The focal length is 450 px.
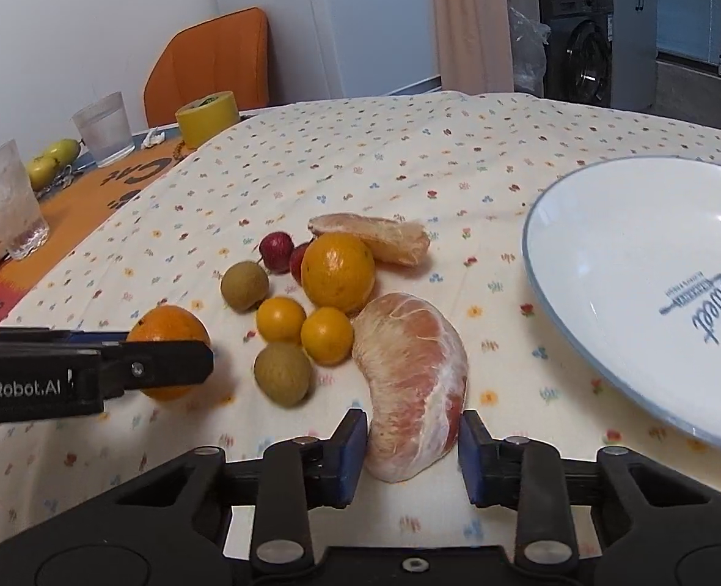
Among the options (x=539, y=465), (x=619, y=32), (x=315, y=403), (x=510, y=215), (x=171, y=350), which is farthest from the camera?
(x=619, y=32)

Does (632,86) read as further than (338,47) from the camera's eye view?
Yes

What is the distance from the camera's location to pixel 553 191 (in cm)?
21.3

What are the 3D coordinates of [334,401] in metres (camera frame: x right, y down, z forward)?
(-0.012, 0.046, 0.190)

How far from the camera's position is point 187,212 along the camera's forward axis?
371mm

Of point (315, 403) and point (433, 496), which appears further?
point (315, 403)

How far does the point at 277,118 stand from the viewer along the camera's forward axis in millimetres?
534

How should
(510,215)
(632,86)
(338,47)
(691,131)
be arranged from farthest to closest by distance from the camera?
(632,86) > (338,47) > (691,131) > (510,215)

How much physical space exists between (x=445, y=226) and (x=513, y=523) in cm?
18.3

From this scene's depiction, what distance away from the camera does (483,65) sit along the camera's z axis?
3.707ft

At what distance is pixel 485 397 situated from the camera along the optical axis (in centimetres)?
17.6

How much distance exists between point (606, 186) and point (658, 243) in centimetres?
4.4

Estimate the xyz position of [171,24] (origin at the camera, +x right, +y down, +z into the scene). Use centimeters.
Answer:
(-58.6, -79.4, 110.6)

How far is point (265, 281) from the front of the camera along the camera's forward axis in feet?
0.814

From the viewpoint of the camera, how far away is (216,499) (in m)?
0.080

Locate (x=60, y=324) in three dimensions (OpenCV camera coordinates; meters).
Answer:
(-0.229, 0.021, 0.290)

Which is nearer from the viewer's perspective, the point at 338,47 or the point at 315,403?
the point at 315,403

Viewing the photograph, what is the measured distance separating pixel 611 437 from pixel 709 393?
0.049 m

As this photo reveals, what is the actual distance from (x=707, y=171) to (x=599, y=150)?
4.89 inches

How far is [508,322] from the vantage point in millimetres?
204

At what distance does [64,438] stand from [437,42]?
1.198 metres

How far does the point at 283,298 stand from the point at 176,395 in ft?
0.227

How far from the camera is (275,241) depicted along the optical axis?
0.866 ft
